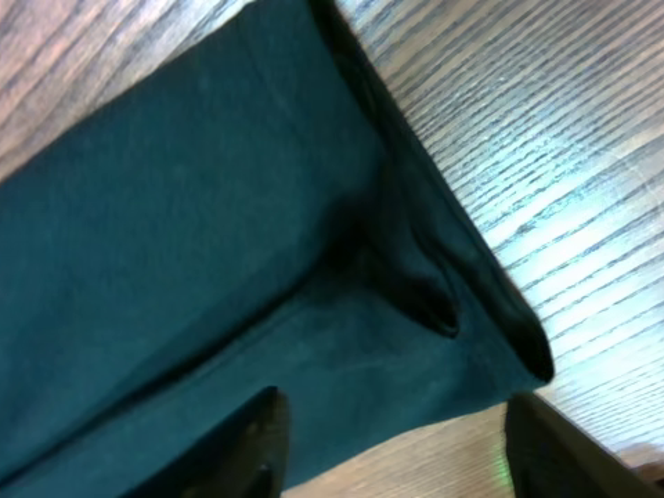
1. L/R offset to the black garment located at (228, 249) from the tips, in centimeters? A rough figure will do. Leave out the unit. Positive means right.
-6
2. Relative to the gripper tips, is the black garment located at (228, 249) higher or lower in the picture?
higher
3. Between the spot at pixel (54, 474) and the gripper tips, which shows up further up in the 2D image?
the gripper tips
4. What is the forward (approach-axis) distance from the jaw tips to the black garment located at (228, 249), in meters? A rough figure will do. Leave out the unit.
0.07
